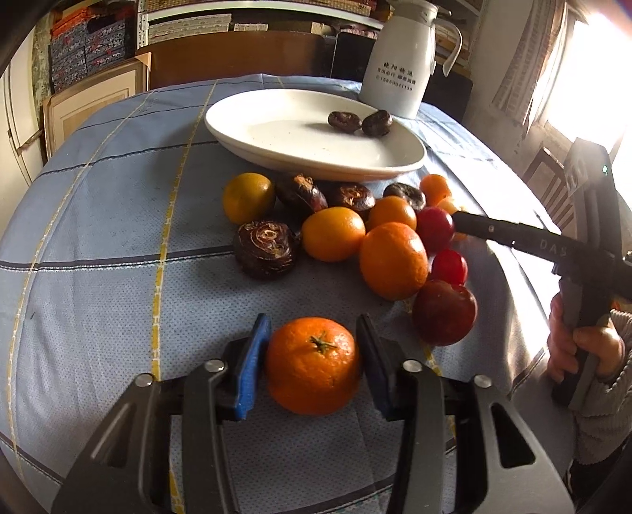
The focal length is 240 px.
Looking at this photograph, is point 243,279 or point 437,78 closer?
point 243,279

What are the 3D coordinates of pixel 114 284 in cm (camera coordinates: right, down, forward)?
(-13.3, 1.6, 12.3)

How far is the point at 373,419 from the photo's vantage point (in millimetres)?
104

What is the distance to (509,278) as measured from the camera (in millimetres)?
185

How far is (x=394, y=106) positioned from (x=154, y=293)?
52.1cm

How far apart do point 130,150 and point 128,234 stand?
16.3 centimetres

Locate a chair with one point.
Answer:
(553, 186)

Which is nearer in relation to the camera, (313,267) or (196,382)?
(196,382)

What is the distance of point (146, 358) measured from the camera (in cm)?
10.2

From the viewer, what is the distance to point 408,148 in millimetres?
259

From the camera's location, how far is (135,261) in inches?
5.39

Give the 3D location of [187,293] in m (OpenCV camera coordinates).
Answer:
(-0.075, 0.020, 0.132)

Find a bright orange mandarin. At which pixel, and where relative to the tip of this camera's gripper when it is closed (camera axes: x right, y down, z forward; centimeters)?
[314,364], offset (0.1, 0.4, -4.5)

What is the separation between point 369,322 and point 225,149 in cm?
23.1

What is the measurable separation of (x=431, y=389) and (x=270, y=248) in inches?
4.23

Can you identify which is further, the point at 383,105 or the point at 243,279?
the point at 383,105

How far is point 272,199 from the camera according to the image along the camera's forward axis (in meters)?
0.157

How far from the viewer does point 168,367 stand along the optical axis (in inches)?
4.06

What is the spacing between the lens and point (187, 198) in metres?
0.180
